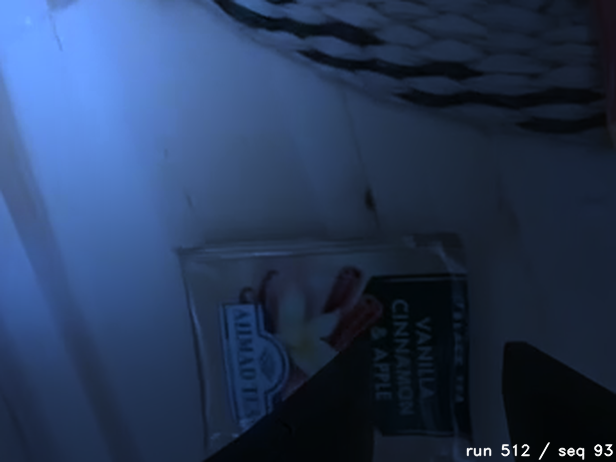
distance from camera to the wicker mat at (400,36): 0.136 m
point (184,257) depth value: 0.162 m
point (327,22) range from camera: 0.141 m
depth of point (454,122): 0.138 m
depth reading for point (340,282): 0.147 m
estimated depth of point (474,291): 0.142 m
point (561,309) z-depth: 0.136 m
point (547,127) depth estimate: 0.128 m
